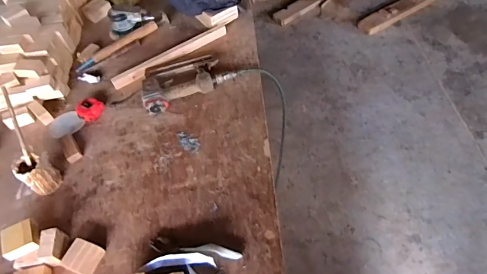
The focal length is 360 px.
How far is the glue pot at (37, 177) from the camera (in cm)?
87.3
